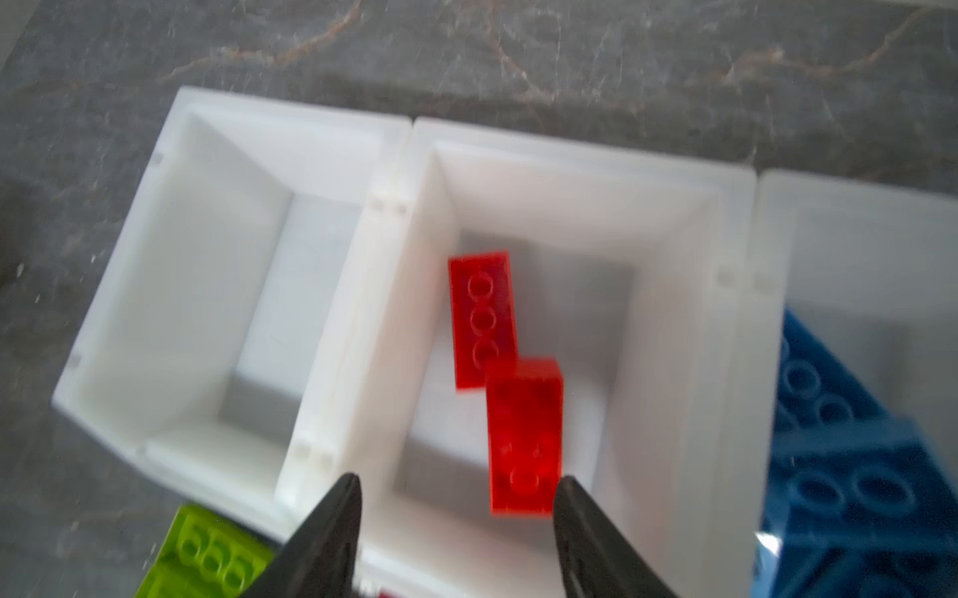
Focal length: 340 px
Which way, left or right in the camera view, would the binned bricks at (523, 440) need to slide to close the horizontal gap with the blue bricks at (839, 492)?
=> right
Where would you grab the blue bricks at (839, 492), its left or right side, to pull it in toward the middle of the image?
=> left
